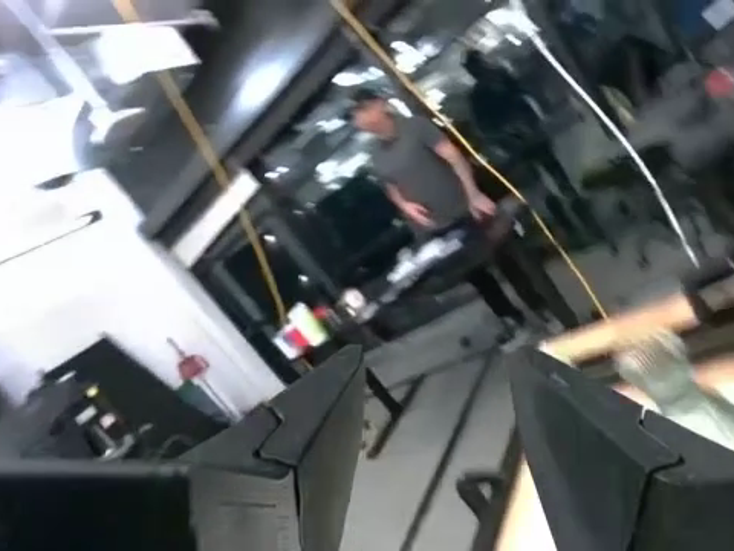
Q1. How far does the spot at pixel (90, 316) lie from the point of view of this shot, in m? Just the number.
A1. 3.67

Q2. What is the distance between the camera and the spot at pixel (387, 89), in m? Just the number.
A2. 3.37

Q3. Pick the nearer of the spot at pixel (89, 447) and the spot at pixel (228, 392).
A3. spot at pixel (89, 447)

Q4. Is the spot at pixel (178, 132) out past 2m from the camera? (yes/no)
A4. yes

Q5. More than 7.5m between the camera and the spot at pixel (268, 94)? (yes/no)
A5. no

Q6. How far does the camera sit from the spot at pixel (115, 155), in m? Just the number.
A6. 3.48

